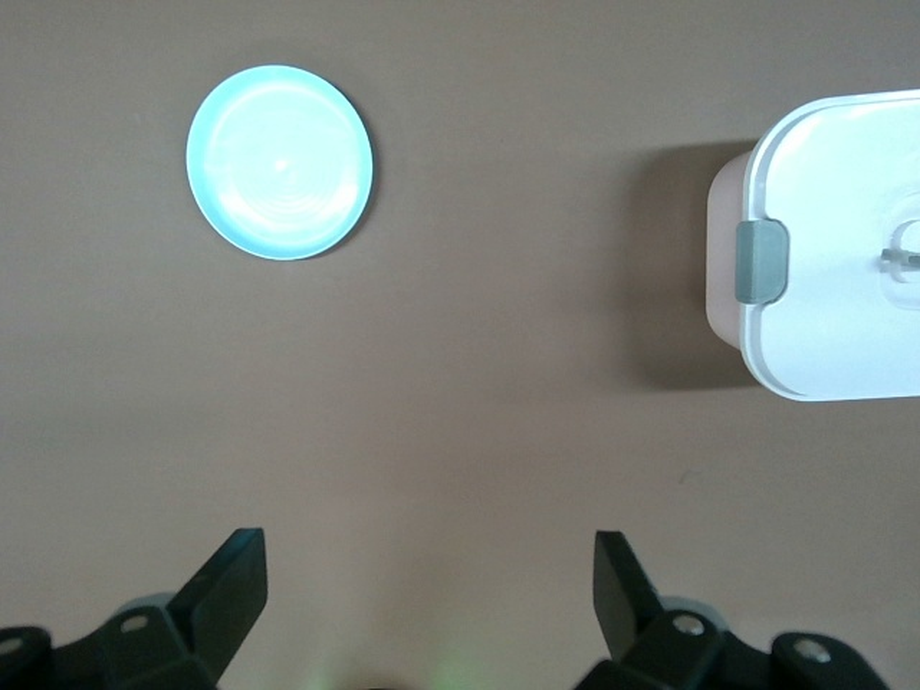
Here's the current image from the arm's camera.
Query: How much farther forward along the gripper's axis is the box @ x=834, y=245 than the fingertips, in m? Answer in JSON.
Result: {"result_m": 0.279}
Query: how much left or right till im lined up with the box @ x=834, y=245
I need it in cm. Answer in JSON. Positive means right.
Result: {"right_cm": 29.8}
